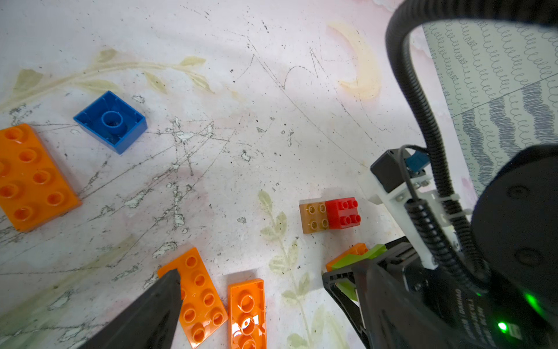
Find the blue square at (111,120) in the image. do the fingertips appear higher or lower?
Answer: The fingertips are lower in the image.
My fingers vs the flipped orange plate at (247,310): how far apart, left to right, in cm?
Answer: 2.4 cm to the left, approximately.
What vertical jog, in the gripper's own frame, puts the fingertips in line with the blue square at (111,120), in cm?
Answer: In gripper coordinates, the vertical correction needed to align with the blue square at (111,120) is 5.0 cm up.
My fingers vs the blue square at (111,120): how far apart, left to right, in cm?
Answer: 13.1 cm to the left, approximately.
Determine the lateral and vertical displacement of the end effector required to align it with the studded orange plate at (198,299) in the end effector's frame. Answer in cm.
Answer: Shift 6.2 cm to the left and 7.1 cm down.
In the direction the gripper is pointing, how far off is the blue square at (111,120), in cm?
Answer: Looks like 9.4 cm.
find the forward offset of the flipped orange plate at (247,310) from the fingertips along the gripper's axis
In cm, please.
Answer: Around 3.8 cm to go.
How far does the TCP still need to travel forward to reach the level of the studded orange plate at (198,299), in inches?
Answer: Approximately 1.4 in.
